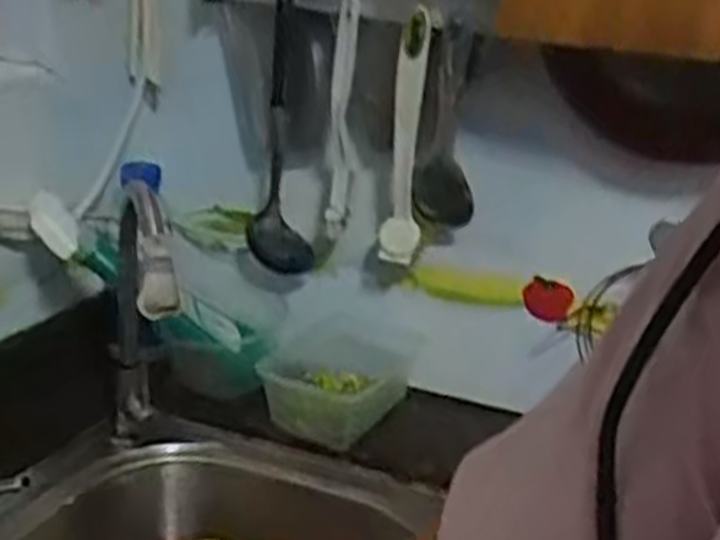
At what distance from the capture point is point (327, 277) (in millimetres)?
1177

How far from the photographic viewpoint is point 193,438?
3.378ft

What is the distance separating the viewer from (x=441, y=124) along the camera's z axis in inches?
41.35

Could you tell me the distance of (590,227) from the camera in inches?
44.89

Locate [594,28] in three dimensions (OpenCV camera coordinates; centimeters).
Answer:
(19.1, -19.7, 79.0)

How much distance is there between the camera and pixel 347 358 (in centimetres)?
107.2

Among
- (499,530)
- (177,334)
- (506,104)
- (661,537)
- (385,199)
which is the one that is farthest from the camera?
(385,199)

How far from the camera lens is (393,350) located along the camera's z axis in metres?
1.09

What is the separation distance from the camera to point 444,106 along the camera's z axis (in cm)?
104.3

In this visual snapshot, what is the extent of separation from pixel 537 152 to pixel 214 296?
0.40m

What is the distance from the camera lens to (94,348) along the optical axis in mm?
1164

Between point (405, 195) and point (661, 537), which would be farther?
point (405, 195)

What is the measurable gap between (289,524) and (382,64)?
53.1 centimetres

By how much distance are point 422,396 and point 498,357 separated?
0.314ft

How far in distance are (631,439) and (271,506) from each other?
2.613ft

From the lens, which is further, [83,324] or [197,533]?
[83,324]

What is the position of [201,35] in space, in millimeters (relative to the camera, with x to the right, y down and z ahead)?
(-204, -303, 1276)

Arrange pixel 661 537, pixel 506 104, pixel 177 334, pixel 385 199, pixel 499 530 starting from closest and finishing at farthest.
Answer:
1. pixel 661 537
2. pixel 499 530
3. pixel 177 334
4. pixel 506 104
5. pixel 385 199

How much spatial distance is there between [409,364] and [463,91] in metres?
0.30

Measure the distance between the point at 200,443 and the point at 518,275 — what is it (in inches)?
16.34

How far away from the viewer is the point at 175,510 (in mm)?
997

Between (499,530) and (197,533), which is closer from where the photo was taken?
(499,530)

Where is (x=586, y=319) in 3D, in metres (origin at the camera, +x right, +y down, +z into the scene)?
(0.246, 0.054, 1.045)
